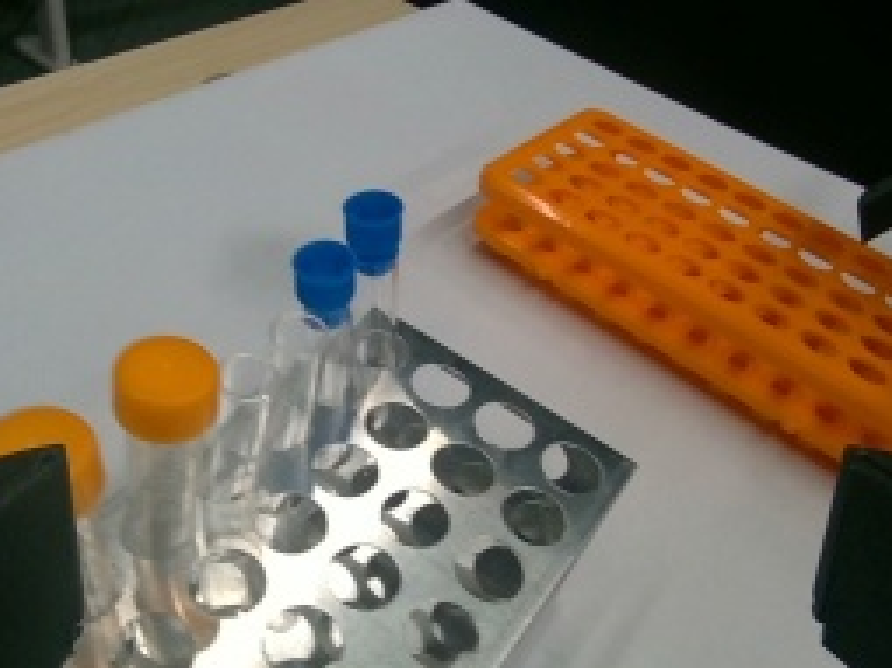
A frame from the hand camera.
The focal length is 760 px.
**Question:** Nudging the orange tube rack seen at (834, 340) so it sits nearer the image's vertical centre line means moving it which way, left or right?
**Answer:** left

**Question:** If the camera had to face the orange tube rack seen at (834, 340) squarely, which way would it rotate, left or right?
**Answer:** right

